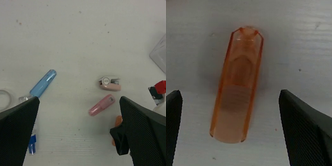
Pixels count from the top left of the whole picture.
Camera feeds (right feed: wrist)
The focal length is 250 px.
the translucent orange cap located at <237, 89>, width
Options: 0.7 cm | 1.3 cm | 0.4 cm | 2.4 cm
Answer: 2.4 cm
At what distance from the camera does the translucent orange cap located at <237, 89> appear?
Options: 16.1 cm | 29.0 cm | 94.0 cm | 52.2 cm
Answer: 16.1 cm
